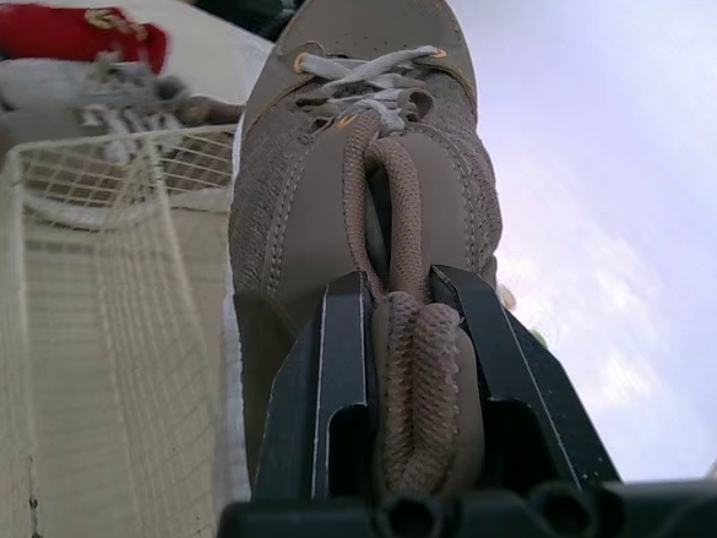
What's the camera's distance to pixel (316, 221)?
about 10.1 cm
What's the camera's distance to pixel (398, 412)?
about 6.5 cm
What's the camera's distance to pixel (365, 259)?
about 9.6 cm
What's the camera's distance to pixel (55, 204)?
about 35.8 cm
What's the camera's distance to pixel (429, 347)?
about 6.6 cm
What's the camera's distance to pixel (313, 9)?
about 18.4 cm
